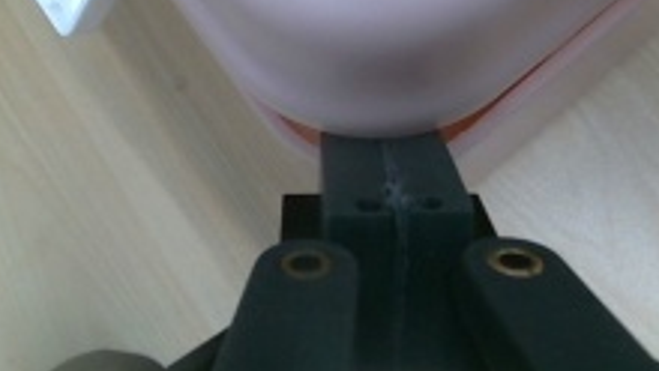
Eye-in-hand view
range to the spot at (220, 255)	24.7cm.
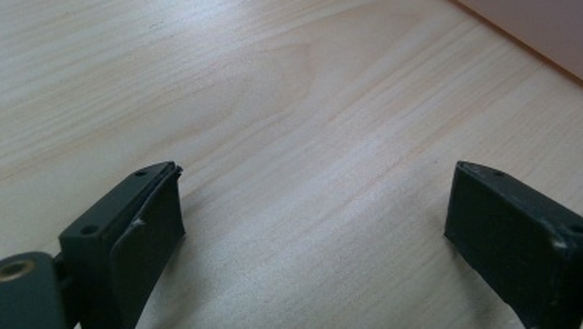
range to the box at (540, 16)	13.1cm.
